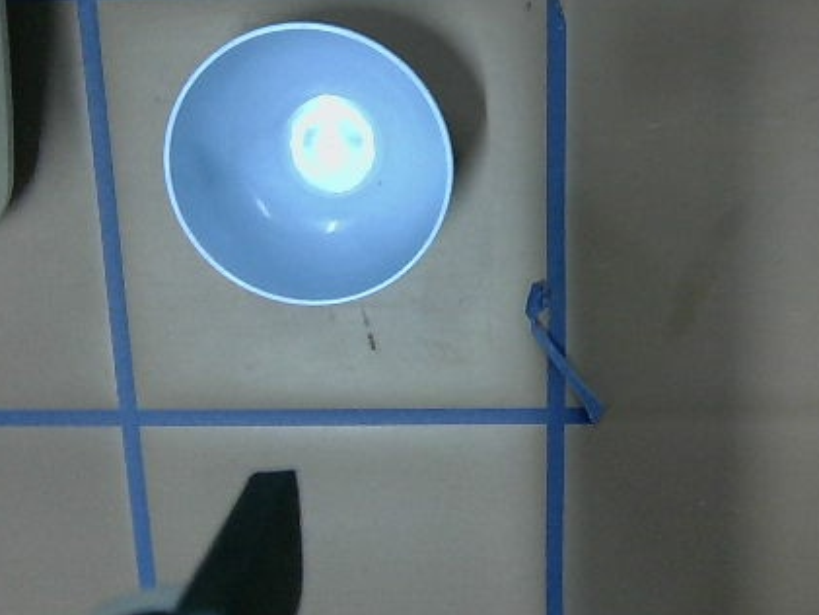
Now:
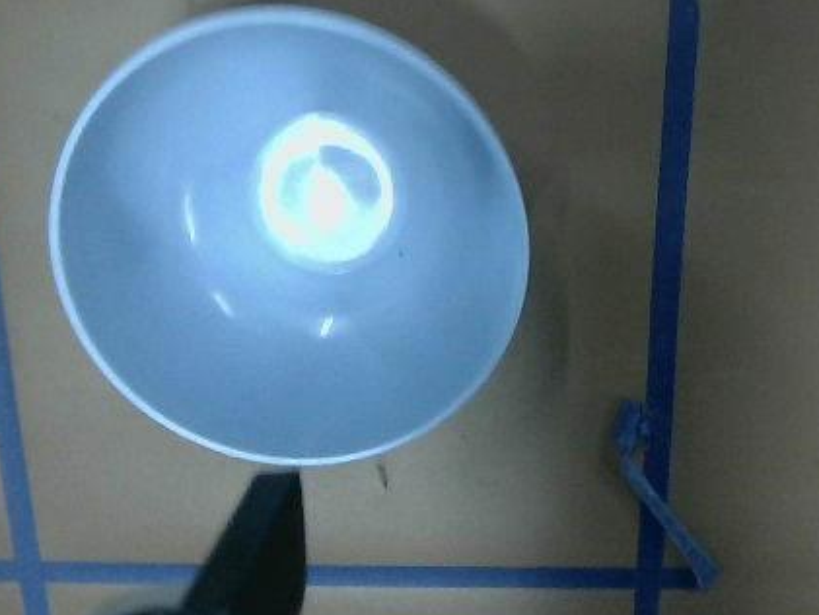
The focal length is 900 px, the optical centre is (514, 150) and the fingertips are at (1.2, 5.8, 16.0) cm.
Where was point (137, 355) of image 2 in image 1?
[215, 241]
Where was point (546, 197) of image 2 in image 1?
[472, 146]
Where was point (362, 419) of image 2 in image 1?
[354, 279]
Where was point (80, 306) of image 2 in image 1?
[181, 209]
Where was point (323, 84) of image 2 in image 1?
[329, 73]
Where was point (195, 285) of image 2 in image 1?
[250, 201]
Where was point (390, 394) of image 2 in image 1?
[372, 264]
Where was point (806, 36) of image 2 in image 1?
[635, 40]
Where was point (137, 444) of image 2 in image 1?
[206, 321]
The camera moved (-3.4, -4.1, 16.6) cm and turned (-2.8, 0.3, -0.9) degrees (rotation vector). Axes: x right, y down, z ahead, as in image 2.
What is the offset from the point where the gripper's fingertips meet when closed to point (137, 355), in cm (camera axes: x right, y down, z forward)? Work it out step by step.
In image 1: (215, 241)
Lens distortion: small
Without the rotation = (215, 241) rotated by (2.8, -0.3, 0.9) degrees = (210, 192)
Disparity in y = 192 − 355 = -163 px
Pixels from centre = 192 − 150 = 42 px
Depth = (focal length × move down − pixels from centre × move ahead) / disparity = (900 × (-4.1) − 42 × 16.6) / (-163) = (-3690 − 697.2) / (-163) = -4387.2 / (-163) = 26.9 cm
Right of the camera = (x − centre x) × depth / focal length = (137 − 514) × 26.9 / 900 = -11.3 cm
Down from the camera = (y − centre y) × depth / focal length = (355 − 150) × 26.9 / 900 = 6.1 cm
From the fingertips = (right, down, depth) − fingertips = (-11.3, 6.1, 26.9) − (1.2, 5.8, 16.0) = (-12.5, 0.3, 10.9) cm
Between the fingers? no
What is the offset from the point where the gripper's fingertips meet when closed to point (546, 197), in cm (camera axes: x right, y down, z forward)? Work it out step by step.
In image 1: (472, 146)
Lens distortion: small
Without the rotation = (472, 146) rotated by (2.8, -0.3, 0.9) degrees = (468, 101)
Disparity in y = 101 − 197 = -96 px
Pixels from centre = 101 − 150 = -49 px
Depth = (focal length × move down − pixels from centre × move ahead) / disparity = (900 × (-4.1) − (-49) × 16.6) / (-96) = (-3690 − (-813.4)) / (-96) = -2876.6 / (-96) = 30.0 cm
Right of the camera = (x − centre x) × depth / focal length = (546 − 514) × 30.0 / 900 = 1.1 cm
Down from the camera = (y − centre y) × depth / focal length = (197 − 150) × 30.0 / 900 = 1.6 cm
From the fingertips = (right, down, depth) − fingertips = (1.1, 1.6, 30.0) − (1.2, 5.8, 16.0) = (-0.1, -4.2, 14.0) cm
Between the fingers? no
